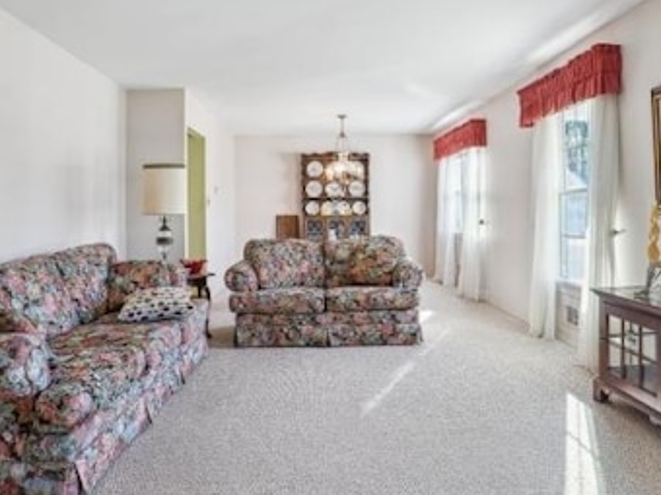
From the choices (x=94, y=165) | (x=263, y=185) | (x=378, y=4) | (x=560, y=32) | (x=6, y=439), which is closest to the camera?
(x=6, y=439)

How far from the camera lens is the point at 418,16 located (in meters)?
3.22

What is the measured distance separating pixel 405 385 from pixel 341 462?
44.0 inches

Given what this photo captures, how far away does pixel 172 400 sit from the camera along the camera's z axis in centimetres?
317

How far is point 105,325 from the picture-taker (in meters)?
3.19

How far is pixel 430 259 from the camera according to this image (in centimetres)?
862

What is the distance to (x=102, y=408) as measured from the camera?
2.16m

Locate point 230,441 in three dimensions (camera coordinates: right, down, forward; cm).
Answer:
(-50, 96, 263)

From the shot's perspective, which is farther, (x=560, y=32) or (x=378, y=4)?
(x=560, y=32)

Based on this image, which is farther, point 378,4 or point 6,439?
point 378,4

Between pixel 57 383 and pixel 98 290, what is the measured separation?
1667 mm

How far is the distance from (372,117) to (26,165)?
455cm

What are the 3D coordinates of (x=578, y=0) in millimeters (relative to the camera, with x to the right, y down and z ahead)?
(1508, -1512, 3042)

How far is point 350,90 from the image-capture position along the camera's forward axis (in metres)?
5.25

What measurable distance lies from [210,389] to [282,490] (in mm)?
1322

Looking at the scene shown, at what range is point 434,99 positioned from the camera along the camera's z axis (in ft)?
19.1

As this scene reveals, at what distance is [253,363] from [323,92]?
2931 mm

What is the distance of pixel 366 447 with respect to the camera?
101 inches

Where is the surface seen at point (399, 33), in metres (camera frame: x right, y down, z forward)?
(0.49, -1.53, 3.56)

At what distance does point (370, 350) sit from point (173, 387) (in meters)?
1.63

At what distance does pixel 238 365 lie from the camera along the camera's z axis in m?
3.88

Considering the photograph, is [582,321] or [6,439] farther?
[582,321]

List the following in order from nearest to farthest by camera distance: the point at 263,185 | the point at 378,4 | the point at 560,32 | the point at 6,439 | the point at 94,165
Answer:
the point at 6,439
the point at 378,4
the point at 560,32
the point at 94,165
the point at 263,185
